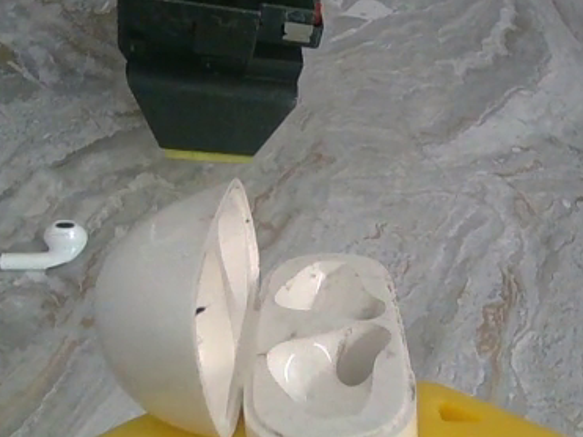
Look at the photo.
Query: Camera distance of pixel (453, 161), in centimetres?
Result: 33.0
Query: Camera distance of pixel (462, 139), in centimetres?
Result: 34.2
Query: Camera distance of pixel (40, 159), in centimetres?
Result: 26.8
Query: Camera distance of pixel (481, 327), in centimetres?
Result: 27.6
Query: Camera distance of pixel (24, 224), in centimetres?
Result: 25.0
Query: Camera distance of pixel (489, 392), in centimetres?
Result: 25.9
